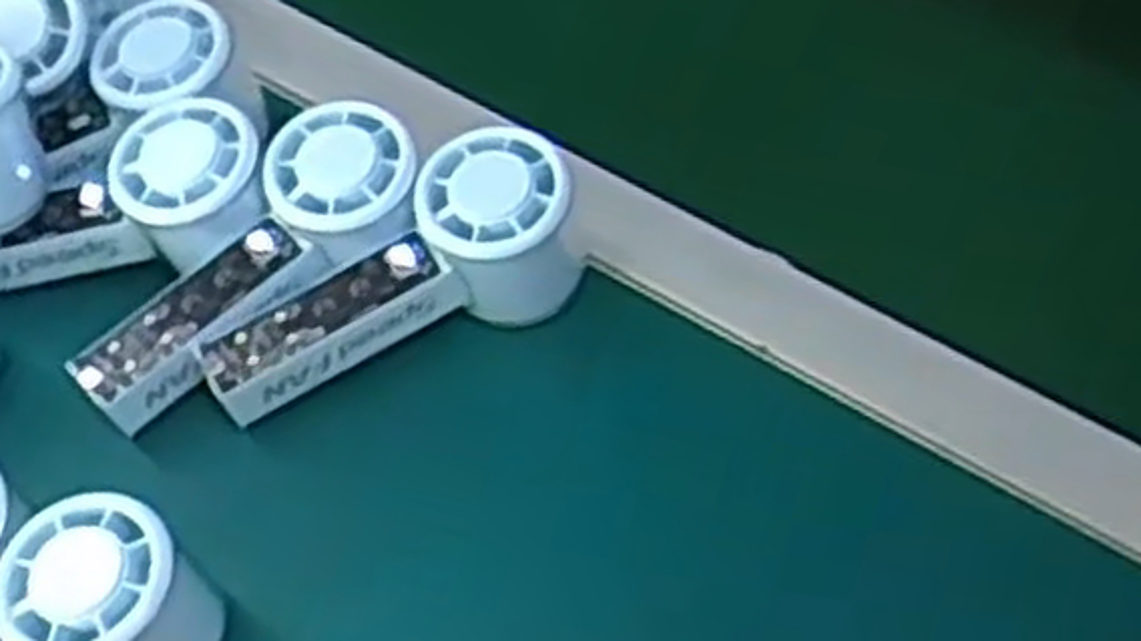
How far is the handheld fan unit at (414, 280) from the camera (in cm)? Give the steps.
Edge pixels: (203, 351), (567, 223)
Actual size ≈ 14.6 cm
Apparent size = √((567 − 203)² + (351 − 223)²) = 386 px
Focal length ≈ 1460 px
Depth = focal length × actual size ÷ apparent size = 1460 × 14.6 ÷ 386 = 55.2 cm
